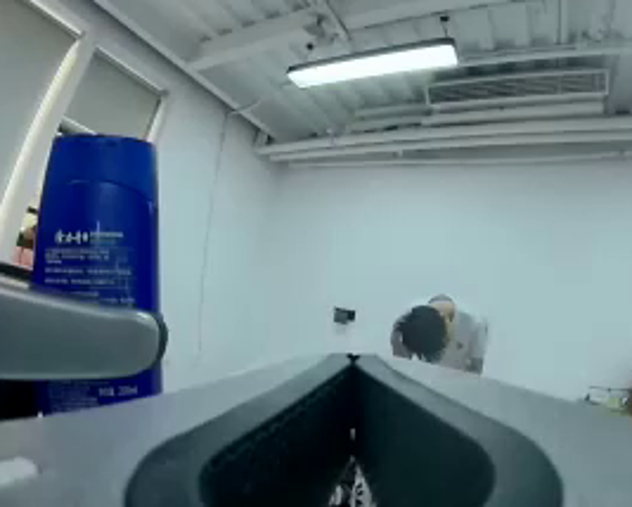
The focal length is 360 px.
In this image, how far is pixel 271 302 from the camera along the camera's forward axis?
11.946 feet

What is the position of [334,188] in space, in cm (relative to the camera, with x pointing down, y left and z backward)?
(-64.3, -18.3, -349.6)

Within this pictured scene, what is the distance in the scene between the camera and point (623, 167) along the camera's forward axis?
2.10 meters

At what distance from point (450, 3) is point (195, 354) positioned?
328.6cm

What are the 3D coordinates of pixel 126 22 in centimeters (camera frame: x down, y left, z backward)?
(-156.2, 140.5, -206.4)

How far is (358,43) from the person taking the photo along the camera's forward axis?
85.11 inches

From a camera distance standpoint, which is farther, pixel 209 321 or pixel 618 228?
pixel 209 321

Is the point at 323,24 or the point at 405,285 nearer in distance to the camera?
the point at 323,24

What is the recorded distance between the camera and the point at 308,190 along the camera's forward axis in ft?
12.00

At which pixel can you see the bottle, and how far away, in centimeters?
(95, 271), 14.2 centimeters

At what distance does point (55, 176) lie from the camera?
14.0 cm

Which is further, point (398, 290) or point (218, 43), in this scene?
point (398, 290)

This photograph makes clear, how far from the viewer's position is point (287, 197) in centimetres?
379.5

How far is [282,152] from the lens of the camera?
3484 millimetres

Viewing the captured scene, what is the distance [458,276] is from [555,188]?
1.05 meters

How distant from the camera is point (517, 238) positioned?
2503 mm

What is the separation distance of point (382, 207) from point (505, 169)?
3.724 feet

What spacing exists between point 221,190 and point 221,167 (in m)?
0.23
